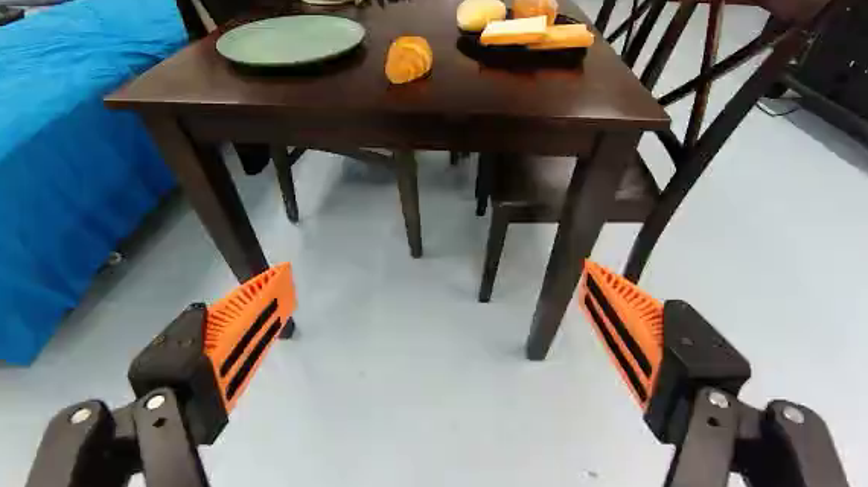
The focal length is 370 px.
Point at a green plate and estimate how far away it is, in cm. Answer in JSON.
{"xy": [296, 40], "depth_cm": 67.9}
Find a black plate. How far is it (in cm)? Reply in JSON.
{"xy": [497, 55], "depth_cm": 63.7}
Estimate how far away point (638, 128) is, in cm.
48.0
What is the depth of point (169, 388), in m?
0.10
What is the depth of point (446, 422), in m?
0.83
